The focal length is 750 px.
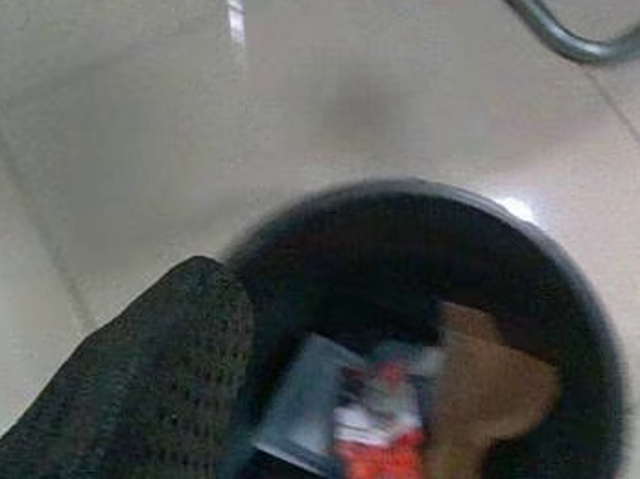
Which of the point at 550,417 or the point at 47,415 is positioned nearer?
the point at 47,415

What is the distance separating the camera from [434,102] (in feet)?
2.44

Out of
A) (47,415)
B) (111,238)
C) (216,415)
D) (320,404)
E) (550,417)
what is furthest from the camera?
(111,238)

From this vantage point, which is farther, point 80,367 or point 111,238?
point 111,238

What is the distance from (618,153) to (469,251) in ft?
1.09

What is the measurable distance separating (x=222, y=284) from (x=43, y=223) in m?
0.65

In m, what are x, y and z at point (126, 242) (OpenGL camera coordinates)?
(-0.167, -0.002, -0.692)

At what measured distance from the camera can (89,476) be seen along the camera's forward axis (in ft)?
0.21

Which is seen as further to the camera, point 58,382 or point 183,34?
point 183,34

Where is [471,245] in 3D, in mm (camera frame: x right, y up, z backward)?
(96, -4, -472)

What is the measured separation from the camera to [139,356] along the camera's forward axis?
75 millimetres

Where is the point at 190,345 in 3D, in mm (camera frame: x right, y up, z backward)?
(-13, -11, -82)

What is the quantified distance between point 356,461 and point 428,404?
0.08 m

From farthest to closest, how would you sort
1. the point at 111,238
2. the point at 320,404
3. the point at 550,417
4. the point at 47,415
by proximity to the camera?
the point at 111,238 → the point at 320,404 → the point at 550,417 → the point at 47,415

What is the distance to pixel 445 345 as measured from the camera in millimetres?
569

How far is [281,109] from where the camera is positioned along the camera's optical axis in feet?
2.44

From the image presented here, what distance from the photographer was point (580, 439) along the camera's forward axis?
0.42 meters

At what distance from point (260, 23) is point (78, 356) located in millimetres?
737

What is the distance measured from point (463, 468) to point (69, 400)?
46.2cm

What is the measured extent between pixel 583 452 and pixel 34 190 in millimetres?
524

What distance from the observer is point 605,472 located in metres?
0.38

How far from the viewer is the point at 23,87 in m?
0.75

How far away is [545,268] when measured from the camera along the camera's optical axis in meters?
0.43
